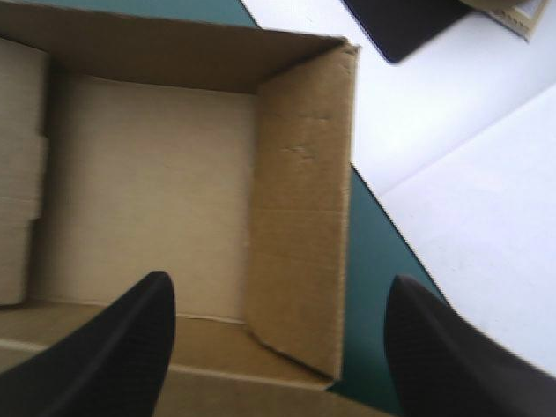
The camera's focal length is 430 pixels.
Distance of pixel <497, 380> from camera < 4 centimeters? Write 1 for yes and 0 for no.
0
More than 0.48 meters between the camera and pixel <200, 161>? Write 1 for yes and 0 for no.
0
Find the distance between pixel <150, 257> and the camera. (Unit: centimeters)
31.5 centimeters
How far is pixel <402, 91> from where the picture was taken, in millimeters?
436 millimeters
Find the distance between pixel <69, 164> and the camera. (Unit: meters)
0.322 meters
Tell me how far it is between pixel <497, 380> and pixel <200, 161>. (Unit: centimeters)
27.1 centimeters
